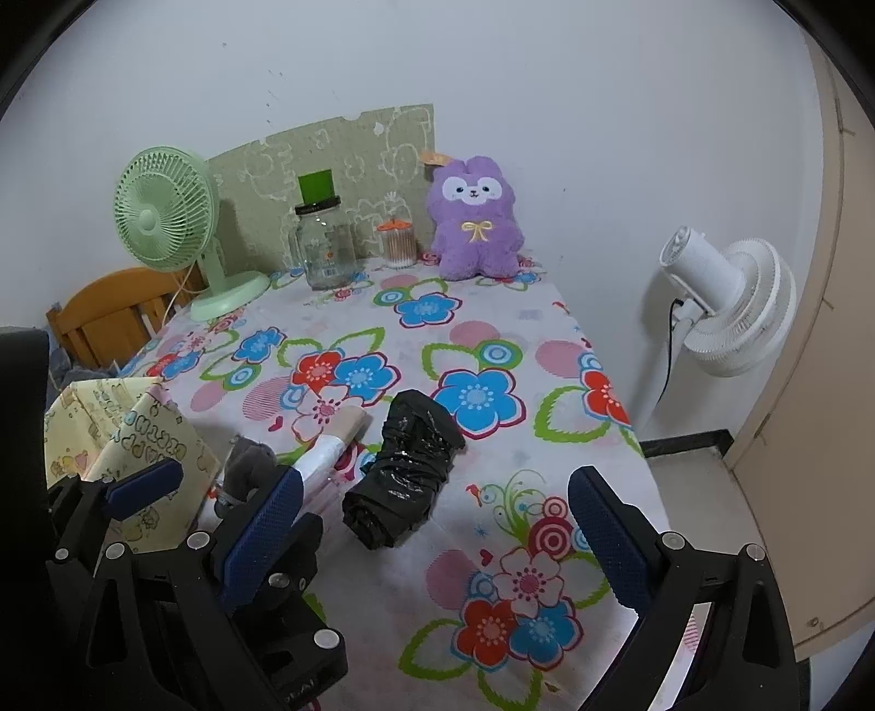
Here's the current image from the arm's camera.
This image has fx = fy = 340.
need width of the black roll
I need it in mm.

45

